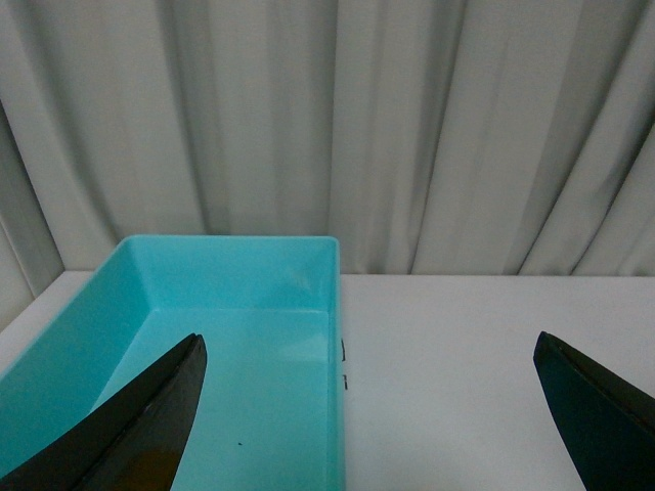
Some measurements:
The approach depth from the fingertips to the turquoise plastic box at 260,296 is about 12.9 inches.
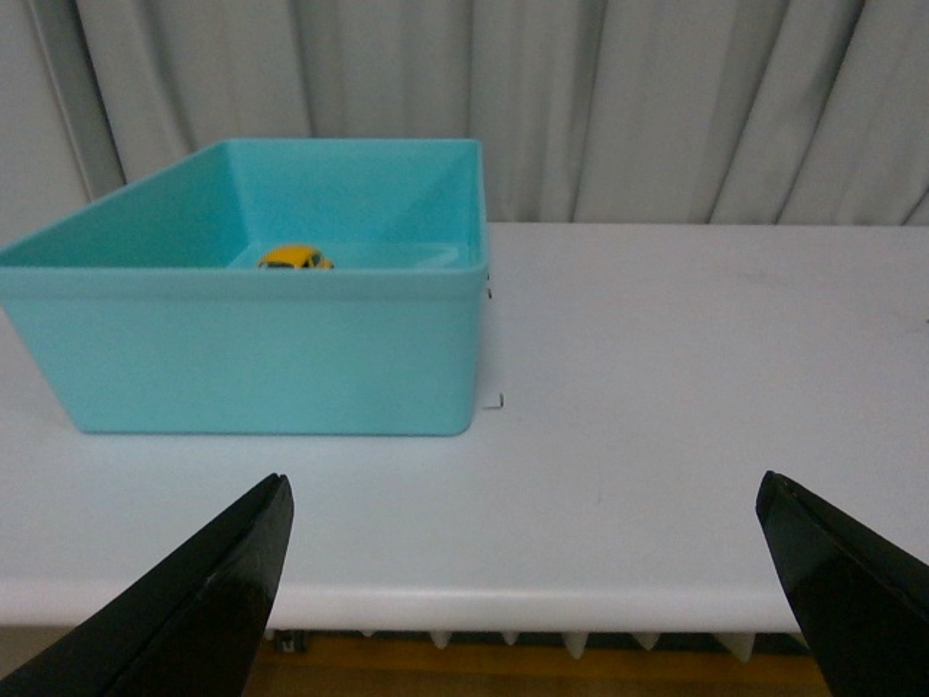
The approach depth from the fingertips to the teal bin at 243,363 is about 7.3 inches.
